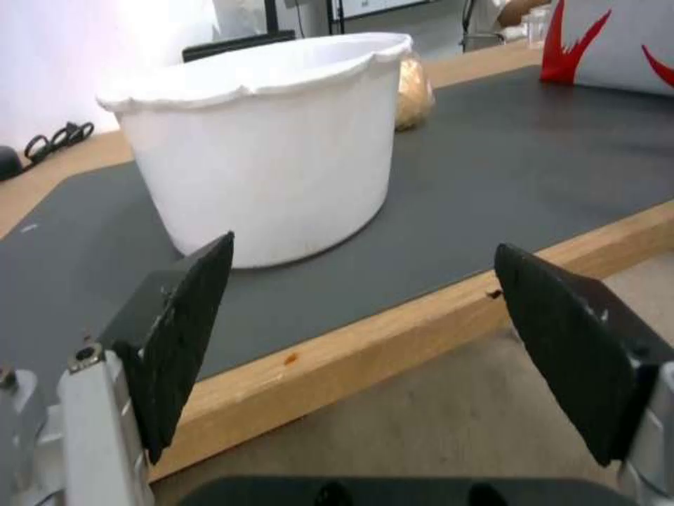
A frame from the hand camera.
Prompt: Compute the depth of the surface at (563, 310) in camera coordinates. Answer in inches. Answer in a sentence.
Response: The camera sees the surface at (563, 310) at a depth of 3.6 inches.

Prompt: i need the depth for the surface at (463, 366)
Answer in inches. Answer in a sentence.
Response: Measured from the camera, the surface at (463, 366) is 45.6 inches away.

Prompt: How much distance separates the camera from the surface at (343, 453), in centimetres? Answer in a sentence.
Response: The distance between the lens and the surface at (343, 453) is 98.6 centimetres.

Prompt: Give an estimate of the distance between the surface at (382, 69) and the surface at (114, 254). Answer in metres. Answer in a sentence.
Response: The vector from the surface at (382, 69) to the surface at (114, 254) has a length of 0.239 metres.

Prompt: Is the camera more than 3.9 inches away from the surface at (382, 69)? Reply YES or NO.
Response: YES

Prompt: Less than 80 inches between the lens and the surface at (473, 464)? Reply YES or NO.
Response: YES

